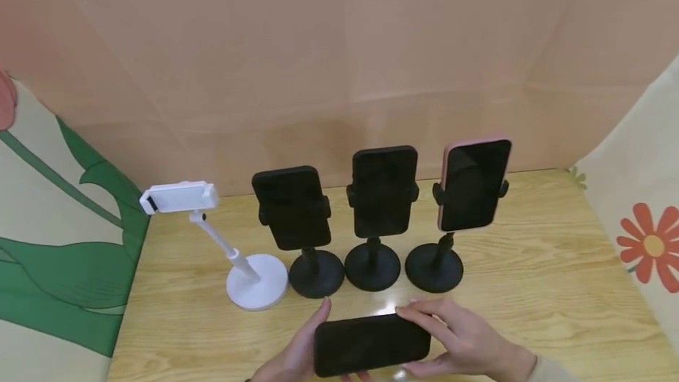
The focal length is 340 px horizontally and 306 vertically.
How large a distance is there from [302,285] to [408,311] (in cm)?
33.6

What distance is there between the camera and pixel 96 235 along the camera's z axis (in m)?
0.637

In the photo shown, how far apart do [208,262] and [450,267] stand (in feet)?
1.670

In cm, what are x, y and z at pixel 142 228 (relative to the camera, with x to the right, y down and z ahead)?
(-45.0, 9.5, 78.0)

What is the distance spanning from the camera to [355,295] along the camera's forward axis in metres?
0.657

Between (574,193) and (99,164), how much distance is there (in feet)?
3.364

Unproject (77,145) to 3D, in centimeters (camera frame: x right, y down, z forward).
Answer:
(-47.8, -9.1, 63.6)

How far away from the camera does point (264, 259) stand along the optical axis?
2.272 ft

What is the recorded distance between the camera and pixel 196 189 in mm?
388

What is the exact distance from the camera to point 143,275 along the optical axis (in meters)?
0.718

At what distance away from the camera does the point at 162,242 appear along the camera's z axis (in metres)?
0.768

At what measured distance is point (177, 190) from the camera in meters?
0.389

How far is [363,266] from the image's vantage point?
0.683 m

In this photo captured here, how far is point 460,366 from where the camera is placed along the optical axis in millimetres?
379

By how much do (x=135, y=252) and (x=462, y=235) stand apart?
2.357 ft

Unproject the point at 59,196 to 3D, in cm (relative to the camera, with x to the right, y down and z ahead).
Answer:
(-46.1, 1.1, 56.7)
